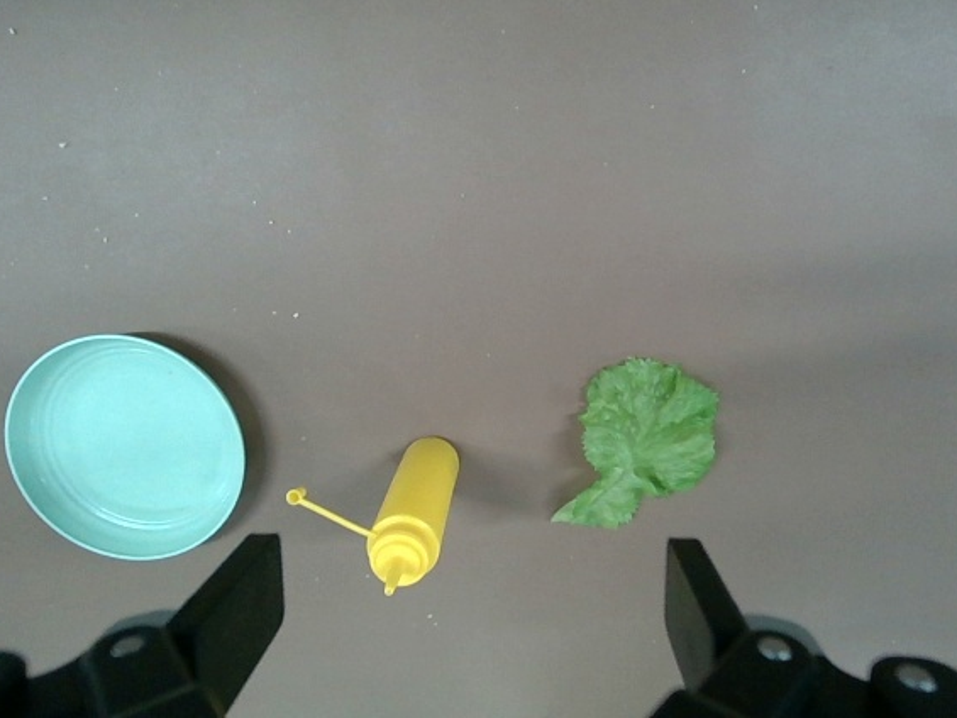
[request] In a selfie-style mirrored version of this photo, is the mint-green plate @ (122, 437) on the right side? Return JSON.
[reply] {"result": "yes"}
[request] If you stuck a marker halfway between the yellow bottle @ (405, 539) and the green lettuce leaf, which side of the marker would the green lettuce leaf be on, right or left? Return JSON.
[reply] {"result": "right"}
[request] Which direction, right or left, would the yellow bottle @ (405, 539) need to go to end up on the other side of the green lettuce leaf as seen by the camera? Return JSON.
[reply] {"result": "right"}
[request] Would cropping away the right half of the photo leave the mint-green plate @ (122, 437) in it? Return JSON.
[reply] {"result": "yes"}
